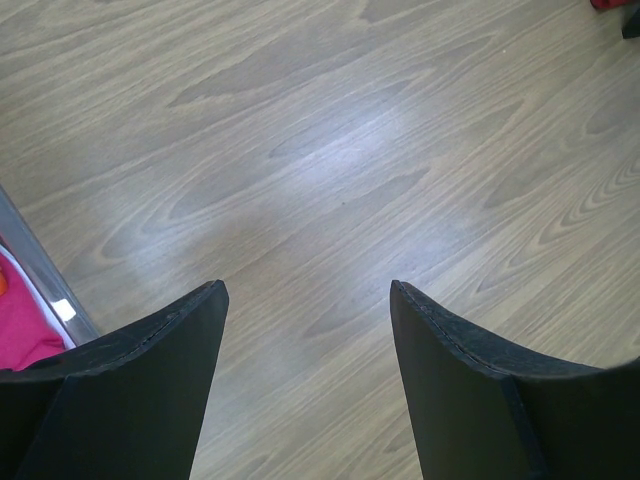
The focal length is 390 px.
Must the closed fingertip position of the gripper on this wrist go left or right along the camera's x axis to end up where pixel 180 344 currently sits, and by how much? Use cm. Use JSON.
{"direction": "left", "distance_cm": 3.2}

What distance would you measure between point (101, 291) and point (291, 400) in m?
0.177

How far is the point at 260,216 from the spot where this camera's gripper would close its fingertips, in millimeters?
190

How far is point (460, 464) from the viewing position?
0.080 meters

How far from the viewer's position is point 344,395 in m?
0.349

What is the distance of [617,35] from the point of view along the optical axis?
43.6 centimetres

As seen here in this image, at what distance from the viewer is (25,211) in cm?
28.3

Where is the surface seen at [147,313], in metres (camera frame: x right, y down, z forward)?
(-0.138, 0.053, 0.306)

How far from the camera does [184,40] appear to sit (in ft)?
1.028

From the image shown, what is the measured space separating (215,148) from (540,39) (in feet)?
1.172

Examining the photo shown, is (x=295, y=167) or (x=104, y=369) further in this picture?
(x=295, y=167)

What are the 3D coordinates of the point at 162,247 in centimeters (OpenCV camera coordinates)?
(-12.7, 0.1, 30.9)

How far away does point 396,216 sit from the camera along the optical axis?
0.363 m

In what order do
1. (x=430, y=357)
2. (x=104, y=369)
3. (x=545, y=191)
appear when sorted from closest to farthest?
(x=104, y=369) < (x=430, y=357) < (x=545, y=191)

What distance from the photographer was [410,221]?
36.6 cm

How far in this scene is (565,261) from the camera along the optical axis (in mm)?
415

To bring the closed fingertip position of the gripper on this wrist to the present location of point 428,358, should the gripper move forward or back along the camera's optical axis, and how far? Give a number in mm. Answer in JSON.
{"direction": "back", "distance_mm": 54}

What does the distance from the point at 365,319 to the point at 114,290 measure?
0.209 meters

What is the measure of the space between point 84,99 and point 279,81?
152 millimetres

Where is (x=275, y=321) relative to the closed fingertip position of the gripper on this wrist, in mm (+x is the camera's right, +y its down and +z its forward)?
(-34, 48, 183)

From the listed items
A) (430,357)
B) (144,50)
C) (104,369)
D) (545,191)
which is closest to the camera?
(104,369)

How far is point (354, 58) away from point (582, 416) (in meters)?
0.361

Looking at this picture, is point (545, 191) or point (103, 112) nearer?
point (103, 112)

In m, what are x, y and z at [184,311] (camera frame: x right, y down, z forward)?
(-0.039, 0.018, 0.109)

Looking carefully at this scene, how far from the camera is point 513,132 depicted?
39.8 cm

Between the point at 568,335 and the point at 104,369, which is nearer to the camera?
the point at 104,369

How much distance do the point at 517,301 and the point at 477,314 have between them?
4.9 centimetres
